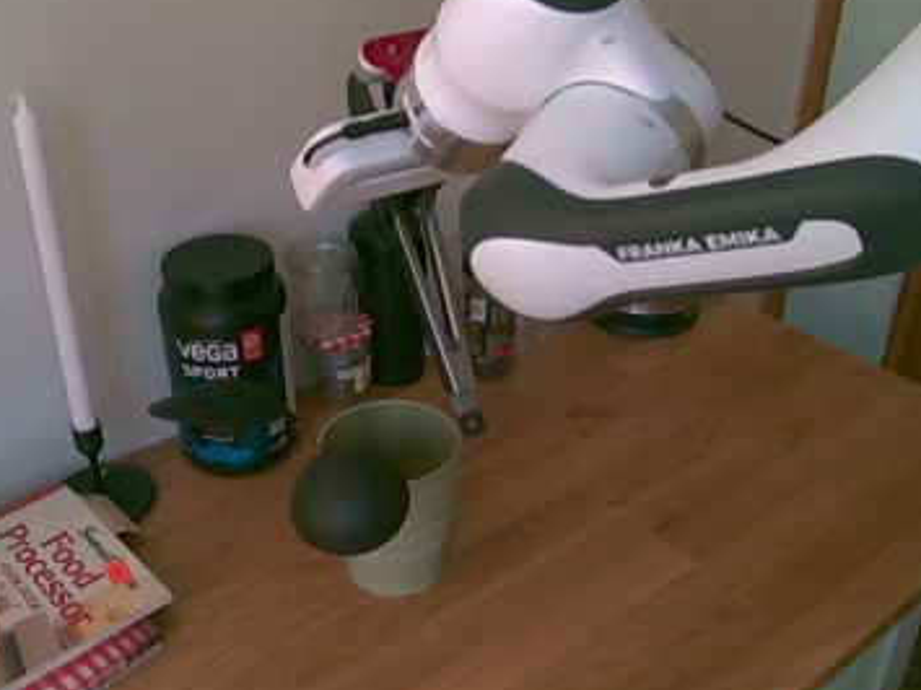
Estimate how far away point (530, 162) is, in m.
0.551
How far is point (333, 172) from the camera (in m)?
0.663
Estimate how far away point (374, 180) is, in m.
0.699
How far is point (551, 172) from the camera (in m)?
0.538
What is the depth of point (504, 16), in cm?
52.8
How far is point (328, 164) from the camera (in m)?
0.665
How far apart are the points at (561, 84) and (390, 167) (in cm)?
15.1
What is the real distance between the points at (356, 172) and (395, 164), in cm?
2.8
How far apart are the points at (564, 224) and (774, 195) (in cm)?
10.8
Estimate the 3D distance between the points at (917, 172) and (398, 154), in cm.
33.8
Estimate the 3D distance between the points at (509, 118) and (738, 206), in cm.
18.0
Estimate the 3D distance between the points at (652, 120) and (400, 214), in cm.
30.0
